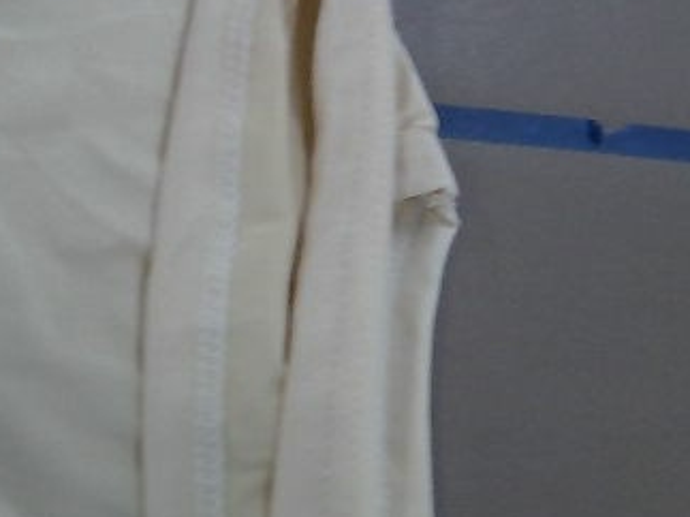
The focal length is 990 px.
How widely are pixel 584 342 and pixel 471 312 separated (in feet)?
0.106

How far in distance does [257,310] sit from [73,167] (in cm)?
5.9

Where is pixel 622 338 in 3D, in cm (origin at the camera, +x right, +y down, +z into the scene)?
(7.5, 2.2, 27.2)

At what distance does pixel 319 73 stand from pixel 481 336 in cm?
8.1

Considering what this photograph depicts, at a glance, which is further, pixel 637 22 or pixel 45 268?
pixel 637 22

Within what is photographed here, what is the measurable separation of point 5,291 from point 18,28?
0.069 metres

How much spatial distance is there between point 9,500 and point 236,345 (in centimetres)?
6.3

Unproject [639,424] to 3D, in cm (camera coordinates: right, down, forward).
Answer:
(7.8, 4.4, 26.6)

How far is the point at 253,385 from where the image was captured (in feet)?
0.782

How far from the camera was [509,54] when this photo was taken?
28.7 cm

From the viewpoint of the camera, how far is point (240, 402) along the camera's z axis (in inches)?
9.32

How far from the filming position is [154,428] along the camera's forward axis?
229 mm

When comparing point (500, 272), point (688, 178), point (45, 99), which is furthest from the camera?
point (688, 178)

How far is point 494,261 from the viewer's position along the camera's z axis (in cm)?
26.8

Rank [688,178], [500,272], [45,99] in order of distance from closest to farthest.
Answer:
1. [45,99]
2. [500,272]
3. [688,178]

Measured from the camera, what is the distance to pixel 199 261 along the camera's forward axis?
0.798ft

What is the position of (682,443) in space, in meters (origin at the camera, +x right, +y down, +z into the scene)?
(0.090, 0.049, 0.268)

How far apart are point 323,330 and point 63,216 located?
0.231ft

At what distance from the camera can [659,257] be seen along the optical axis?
0.281 m

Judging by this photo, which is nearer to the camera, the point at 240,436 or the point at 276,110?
the point at 240,436

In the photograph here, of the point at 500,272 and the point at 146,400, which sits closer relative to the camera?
the point at 146,400

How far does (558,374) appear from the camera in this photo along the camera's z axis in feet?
0.865

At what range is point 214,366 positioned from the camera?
237 millimetres
